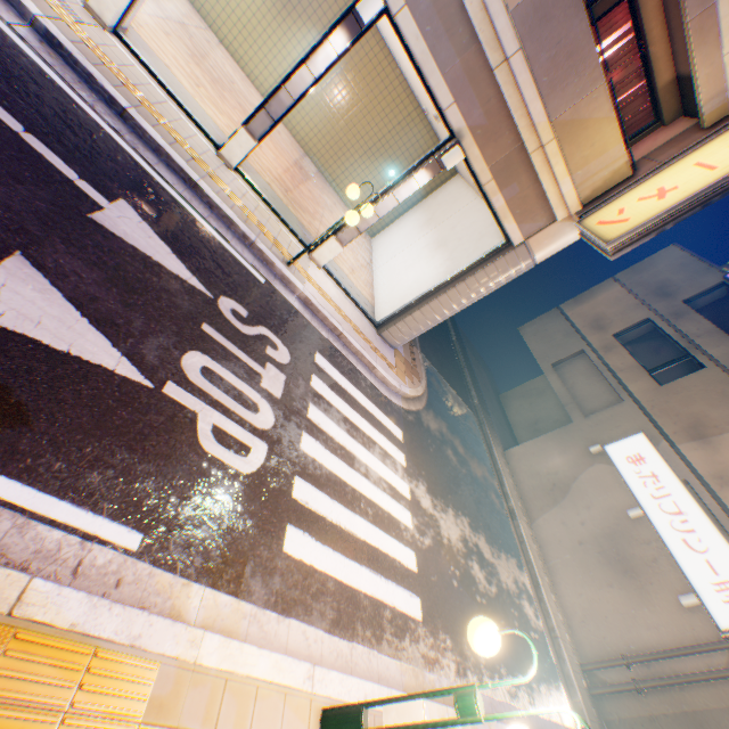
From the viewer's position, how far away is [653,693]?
32.3ft

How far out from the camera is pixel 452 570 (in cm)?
775

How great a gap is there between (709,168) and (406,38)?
6.01 m

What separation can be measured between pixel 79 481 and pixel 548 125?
9.45 m

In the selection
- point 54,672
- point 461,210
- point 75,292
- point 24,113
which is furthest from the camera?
point 461,210

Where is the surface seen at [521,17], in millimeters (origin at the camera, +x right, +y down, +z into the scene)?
(2731, -6048, 6355)

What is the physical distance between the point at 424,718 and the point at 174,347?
15.0 feet

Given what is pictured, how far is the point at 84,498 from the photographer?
10.0 ft

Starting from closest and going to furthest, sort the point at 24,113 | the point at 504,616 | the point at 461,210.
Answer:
the point at 24,113
the point at 504,616
the point at 461,210

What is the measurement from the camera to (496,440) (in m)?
17.2

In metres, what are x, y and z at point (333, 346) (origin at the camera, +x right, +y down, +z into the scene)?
(-0.72, -0.40, 8.35)

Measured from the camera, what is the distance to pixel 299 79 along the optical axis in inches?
278

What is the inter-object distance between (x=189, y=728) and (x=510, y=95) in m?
9.98

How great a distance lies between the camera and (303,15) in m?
11.9

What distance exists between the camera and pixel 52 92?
5.07 meters

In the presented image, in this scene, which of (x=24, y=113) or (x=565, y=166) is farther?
(x=565, y=166)

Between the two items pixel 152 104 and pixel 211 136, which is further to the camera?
pixel 211 136

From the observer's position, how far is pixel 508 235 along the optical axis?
29.2 ft

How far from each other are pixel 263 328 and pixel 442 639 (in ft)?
20.2

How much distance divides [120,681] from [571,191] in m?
10.4

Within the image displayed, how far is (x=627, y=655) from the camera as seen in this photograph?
1034cm

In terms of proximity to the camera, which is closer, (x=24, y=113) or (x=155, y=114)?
(x=24, y=113)

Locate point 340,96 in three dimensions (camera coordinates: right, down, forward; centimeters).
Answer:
(-89, -973, 1322)
